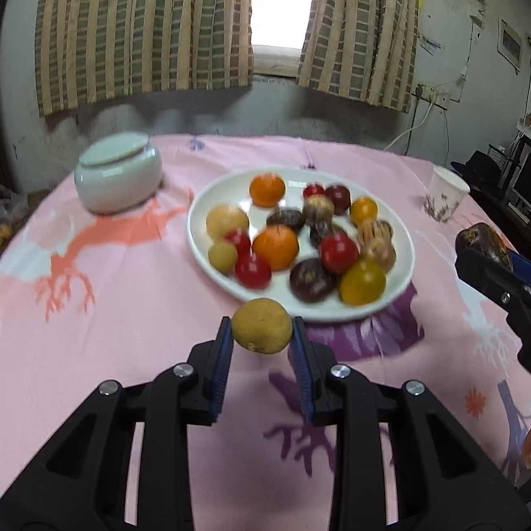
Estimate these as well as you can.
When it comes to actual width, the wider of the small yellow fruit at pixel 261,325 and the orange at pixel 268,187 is the orange.
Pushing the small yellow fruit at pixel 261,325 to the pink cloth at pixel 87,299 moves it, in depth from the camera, farther
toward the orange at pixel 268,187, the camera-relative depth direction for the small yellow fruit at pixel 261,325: farther
